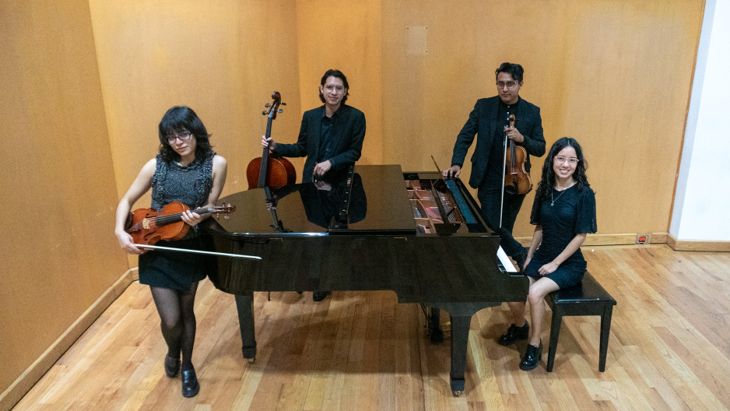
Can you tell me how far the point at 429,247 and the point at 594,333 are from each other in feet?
4.83

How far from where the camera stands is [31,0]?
266 centimetres

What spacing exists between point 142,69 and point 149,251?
164 cm

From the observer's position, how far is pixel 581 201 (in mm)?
2444

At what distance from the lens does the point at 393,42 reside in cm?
385

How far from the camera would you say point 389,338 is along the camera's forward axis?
2927 millimetres

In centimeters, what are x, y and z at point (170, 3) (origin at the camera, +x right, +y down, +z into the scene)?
(-125, -130, 345)

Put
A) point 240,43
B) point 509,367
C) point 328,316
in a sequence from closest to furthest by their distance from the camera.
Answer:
point 509,367
point 328,316
point 240,43

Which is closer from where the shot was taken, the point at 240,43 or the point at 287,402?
the point at 287,402

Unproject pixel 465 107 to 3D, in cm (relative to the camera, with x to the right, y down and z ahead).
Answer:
(76, -74, 394)

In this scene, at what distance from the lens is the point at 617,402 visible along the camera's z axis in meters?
2.34

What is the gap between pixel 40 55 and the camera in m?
2.74

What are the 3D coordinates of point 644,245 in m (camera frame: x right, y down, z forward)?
(2.26, 0.32, 4.22)

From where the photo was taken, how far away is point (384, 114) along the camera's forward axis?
4.03 meters

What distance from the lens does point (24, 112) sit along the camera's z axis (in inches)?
102

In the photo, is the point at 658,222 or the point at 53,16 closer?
the point at 53,16

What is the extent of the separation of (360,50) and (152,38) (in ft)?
4.72

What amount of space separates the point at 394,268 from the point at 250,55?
2.51 metres

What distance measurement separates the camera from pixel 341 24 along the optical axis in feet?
13.1

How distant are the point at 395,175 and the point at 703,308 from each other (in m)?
2.08

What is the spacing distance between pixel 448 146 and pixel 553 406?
2210mm

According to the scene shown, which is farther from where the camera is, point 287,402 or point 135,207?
point 135,207

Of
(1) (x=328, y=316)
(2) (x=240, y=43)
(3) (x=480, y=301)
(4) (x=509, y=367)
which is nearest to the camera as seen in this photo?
(3) (x=480, y=301)
